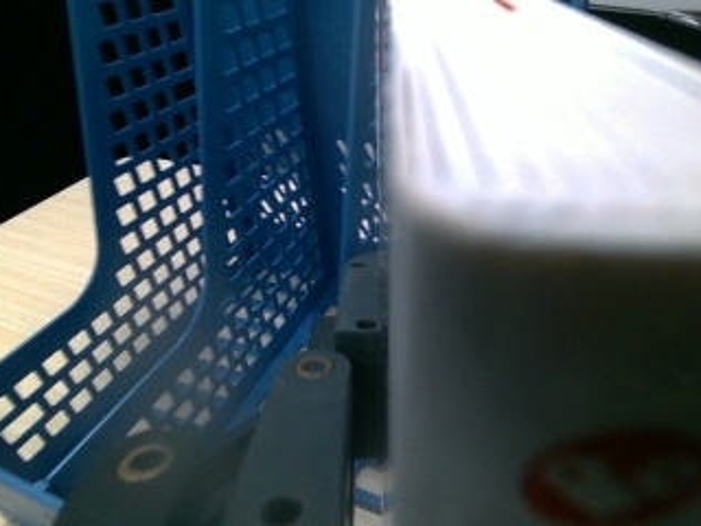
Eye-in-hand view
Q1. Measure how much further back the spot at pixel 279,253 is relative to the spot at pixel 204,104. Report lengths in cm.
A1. around 9.3 cm

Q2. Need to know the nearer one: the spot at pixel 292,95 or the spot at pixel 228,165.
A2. the spot at pixel 228,165

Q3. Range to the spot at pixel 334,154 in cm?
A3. around 34.4 cm

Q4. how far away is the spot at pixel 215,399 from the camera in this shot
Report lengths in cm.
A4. around 30.8 cm

